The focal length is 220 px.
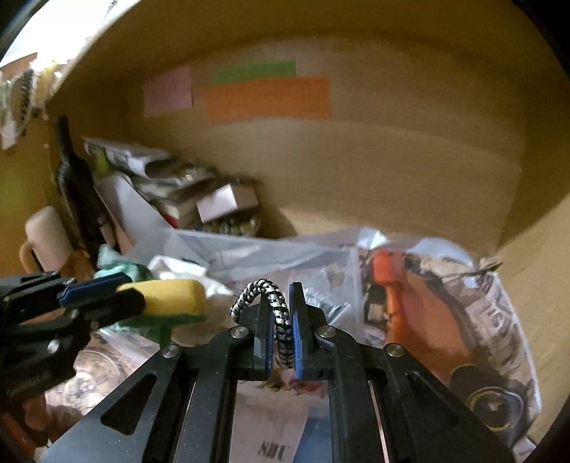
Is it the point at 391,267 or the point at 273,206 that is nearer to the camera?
the point at 391,267

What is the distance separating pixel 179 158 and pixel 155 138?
0.115 m

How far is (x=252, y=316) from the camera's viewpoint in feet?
0.300

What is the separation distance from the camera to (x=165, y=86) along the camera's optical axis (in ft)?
1.020

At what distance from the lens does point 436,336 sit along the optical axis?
0.193 m

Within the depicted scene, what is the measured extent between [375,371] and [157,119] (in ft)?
1.659

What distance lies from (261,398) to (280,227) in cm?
28.0

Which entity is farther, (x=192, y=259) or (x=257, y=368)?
(x=192, y=259)

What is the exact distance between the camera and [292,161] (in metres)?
0.318

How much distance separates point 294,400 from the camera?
0.507 ft

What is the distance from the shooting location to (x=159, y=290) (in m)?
0.122

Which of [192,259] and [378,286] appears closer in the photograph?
[378,286]

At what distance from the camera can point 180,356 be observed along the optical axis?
6.3 centimetres

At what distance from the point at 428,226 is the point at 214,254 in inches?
12.90

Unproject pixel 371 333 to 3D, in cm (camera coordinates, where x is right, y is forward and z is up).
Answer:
(10.2, 21.4, -10.9)

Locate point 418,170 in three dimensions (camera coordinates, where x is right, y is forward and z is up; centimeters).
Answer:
(19.3, 25.1, 9.1)

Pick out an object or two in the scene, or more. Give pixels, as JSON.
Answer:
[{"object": "black-and-white braided cord", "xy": [275, 307]}]

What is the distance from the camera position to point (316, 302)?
19.3 centimetres
